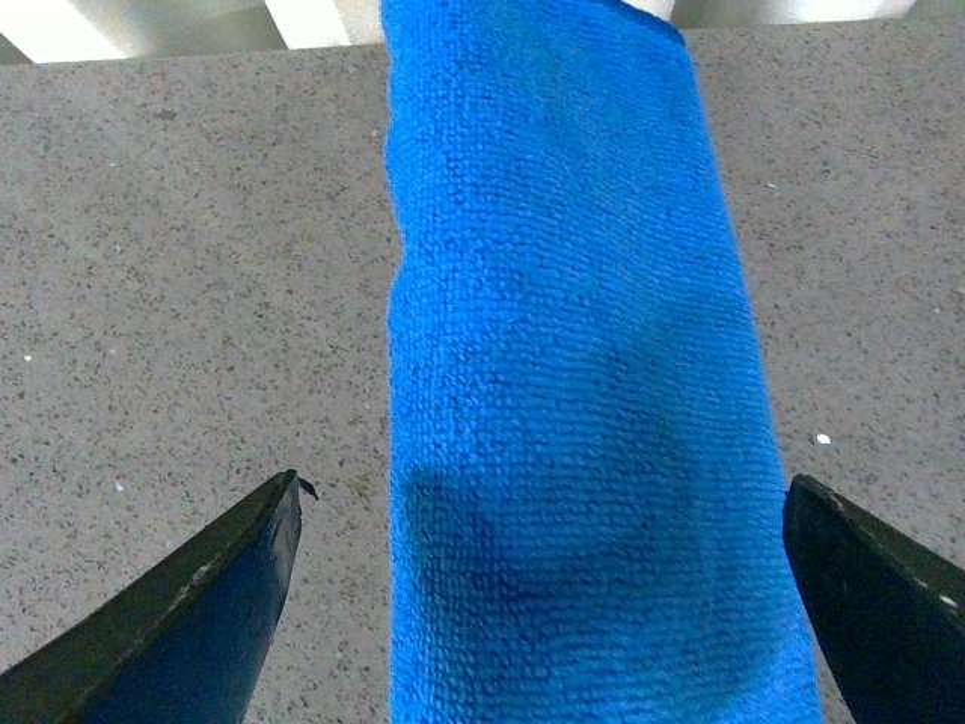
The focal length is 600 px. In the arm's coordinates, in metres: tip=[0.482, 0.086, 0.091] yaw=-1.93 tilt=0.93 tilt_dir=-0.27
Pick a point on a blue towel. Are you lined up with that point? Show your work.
Blue towel: at (591, 572)
Spot straight below the gripper: (534, 503)
Offset right in the picture ≈ 0.011 m
Offset up in the picture ≈ -0.011 m
Picture right, in the arm's axes = (cos(yaw), sin(yaw)) = (cos(-1.93), sin(-1.93)) = (-0.352, -0.936)
Picture up, in the arm's axes = (-sin(yaw), cos(yaw)) = (0.936, -0.352)
Move = offset right × picture right + offset up × picture up = 0.011 × (-0.352, -0.936) + (-0.011) × (0.936, -0.352) = (-0.014, -0.006) m
New position = tip + move = (0.482, 0.086) + (-0.014, -0.006) = (0.468, 0.080) m
Length of the move = √((-0.014)² + (-0.006)²) = 0.015 m
Lined up (within 0.02 m)? 0.015 < 0.02, so yes
